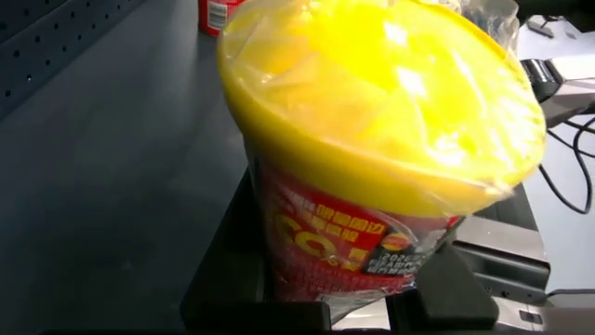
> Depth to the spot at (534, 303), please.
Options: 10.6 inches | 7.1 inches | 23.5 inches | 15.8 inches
15.8 inches
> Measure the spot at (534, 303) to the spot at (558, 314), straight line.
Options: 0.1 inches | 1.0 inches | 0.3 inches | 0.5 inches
1.0 inches
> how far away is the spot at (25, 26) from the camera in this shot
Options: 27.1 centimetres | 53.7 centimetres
27.1 centimetres
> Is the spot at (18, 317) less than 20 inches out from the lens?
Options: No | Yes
Yes
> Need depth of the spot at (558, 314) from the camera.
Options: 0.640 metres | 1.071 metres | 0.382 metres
0.382 metres
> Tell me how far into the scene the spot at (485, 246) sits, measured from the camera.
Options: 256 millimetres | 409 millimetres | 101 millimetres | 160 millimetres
409 millimetres
